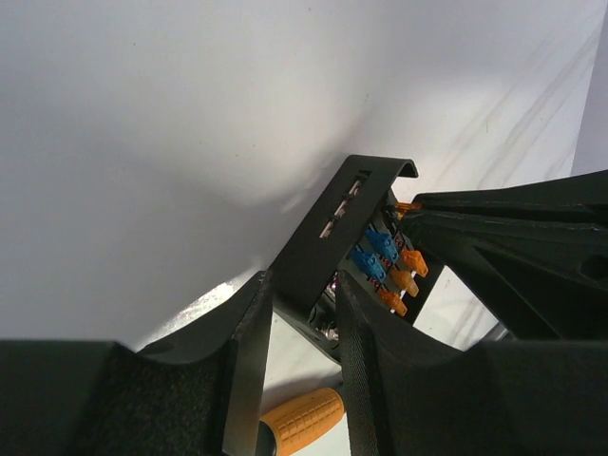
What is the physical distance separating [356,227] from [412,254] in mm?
56

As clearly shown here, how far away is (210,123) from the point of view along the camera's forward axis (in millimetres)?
132

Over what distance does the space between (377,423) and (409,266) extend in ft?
0.465

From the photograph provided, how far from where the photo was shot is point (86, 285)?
11.5 centimetres

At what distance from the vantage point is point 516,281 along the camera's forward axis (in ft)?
0.450

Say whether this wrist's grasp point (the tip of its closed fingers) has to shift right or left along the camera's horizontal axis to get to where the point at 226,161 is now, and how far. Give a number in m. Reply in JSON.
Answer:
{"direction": "left", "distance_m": 0.023}

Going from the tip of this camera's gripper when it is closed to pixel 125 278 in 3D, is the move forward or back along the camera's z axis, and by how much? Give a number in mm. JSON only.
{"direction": "back", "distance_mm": 27}

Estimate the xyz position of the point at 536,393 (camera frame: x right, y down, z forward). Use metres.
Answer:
(0.020, 0.014, 0.031)

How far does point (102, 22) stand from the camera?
0.103 metres

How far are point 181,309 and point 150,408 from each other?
0.343 feet

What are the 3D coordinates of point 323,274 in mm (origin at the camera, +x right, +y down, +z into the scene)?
(8, 17, 147)

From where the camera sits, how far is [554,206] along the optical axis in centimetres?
12.0

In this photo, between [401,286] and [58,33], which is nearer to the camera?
[58,33]

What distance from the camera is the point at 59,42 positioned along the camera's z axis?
9.7cm

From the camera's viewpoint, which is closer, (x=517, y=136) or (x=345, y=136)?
(x=345, y=136)

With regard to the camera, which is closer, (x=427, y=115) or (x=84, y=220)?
(x=84, y=220)

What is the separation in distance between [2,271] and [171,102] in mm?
69

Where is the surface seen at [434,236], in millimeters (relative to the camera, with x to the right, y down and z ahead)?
(55, 3, 155)

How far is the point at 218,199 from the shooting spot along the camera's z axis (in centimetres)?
14.1

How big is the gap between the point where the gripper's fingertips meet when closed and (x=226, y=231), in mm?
30

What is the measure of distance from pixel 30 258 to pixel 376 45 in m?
0.170

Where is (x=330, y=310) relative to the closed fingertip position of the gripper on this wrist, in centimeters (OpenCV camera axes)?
(1.8, 1.7, 1.4)

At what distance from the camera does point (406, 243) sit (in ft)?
0.637

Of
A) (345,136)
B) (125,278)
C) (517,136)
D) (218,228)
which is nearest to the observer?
(125,278)

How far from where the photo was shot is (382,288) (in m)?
0.186

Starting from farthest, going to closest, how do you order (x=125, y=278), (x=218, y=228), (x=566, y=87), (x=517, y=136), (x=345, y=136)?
1. (x=566, y=87)
2. (x=517, y=136)
3. (x=345, y=136)
4. (x=218, y=228)
5. (x=125, y=278)

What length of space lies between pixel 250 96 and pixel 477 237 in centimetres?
10.0
